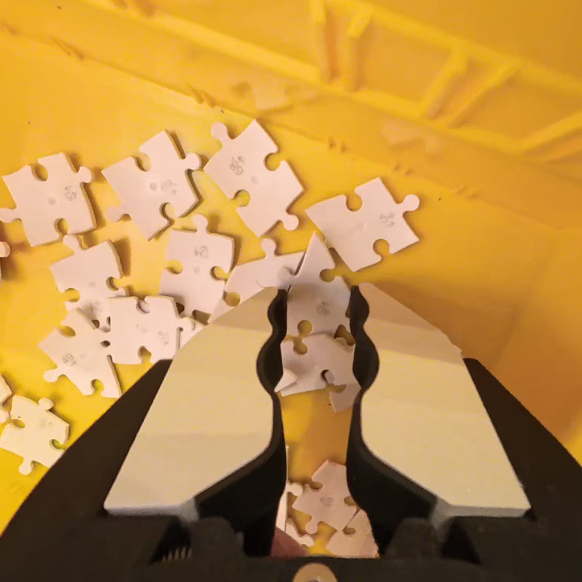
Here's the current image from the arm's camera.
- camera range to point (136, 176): 145mm
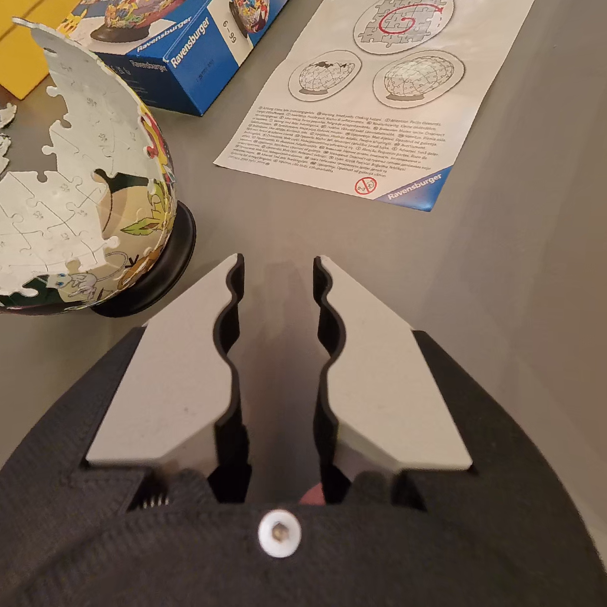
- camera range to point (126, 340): 87mm
